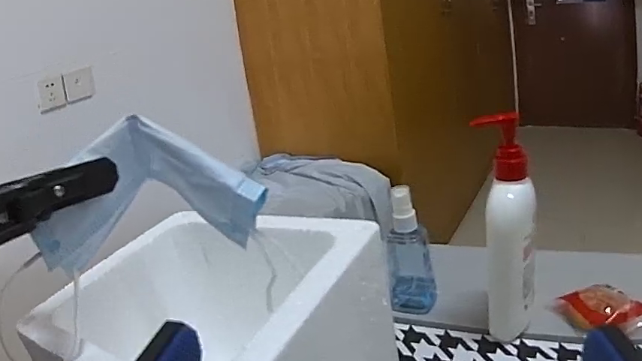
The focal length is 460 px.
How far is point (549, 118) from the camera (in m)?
3.74
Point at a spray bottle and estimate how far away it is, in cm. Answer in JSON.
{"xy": [410, 260], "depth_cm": 44.5}
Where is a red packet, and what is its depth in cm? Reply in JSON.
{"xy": [601, 305], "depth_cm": 38.2}
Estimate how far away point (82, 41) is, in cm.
101.0
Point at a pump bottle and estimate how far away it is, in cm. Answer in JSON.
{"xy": [509, 252], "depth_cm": 36.2}
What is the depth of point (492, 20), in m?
2.95
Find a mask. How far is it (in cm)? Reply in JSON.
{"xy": [180, 177], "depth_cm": 22.9}
